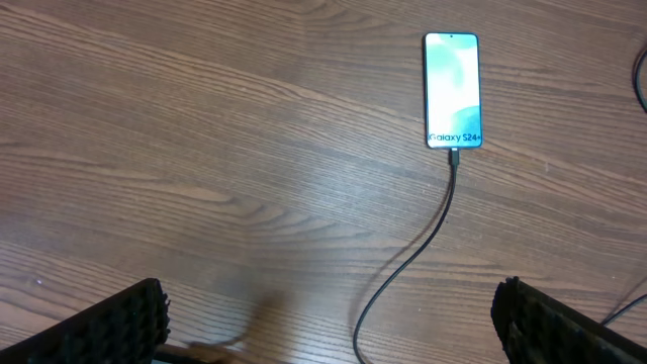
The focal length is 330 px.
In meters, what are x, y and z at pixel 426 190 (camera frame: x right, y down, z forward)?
(0.134, 0.011, 0.433)

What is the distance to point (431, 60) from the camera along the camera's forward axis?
435 mm

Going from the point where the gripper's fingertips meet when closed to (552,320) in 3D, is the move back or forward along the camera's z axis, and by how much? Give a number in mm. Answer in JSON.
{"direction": "back", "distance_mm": 25}

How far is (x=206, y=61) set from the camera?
0.42 meters

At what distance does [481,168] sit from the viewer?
1.446 ft

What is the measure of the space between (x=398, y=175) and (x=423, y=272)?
5.12 inches

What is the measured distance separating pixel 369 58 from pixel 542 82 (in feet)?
0.81

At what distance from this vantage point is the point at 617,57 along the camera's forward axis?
0.47m

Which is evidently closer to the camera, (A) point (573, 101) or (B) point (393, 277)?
(B) point (393, 277)

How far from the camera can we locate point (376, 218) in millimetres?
426

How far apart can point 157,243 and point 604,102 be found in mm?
634

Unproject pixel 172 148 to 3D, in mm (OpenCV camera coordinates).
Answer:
(-191, -43, 413)

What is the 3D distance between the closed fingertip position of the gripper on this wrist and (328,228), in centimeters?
32.7

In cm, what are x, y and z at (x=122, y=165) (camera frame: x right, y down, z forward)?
(-25.1, -2.2, 40.7)

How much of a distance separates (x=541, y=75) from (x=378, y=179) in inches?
10.90

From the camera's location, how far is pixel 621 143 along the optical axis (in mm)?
458

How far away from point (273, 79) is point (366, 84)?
12.3 centimetres

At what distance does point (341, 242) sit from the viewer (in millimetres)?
421

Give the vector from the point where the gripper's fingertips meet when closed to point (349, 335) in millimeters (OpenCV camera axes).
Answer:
(33, 160, 319)

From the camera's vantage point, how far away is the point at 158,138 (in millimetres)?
412

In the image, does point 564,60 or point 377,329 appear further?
point 564,60

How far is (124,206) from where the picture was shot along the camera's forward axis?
404 millimetres

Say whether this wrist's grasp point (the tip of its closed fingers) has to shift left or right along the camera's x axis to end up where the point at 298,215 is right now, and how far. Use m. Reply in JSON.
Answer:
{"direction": "left", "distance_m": 0.032}

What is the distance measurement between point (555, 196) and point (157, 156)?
0.53 meters
